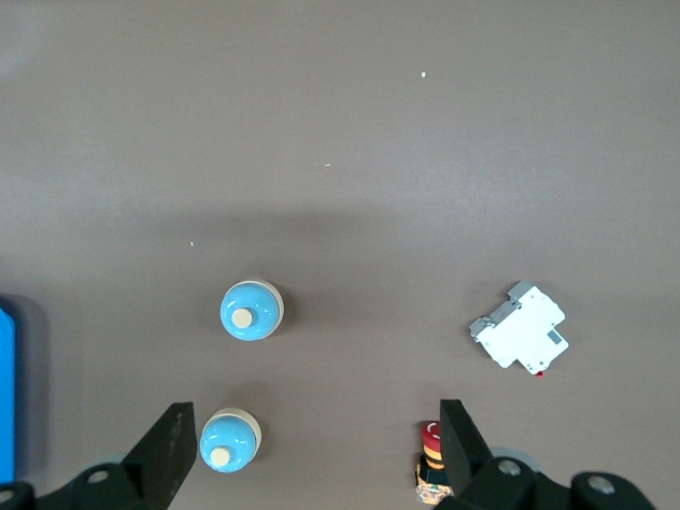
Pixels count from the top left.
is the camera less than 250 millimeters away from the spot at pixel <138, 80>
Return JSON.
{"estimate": false}
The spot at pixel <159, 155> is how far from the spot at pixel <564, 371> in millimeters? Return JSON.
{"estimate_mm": 477}
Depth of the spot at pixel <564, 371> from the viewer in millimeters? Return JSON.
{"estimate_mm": 422}
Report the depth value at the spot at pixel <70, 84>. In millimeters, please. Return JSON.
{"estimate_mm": 439}
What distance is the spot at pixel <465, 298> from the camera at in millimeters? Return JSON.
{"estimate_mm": 424}
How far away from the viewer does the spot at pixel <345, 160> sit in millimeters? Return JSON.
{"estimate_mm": 421}
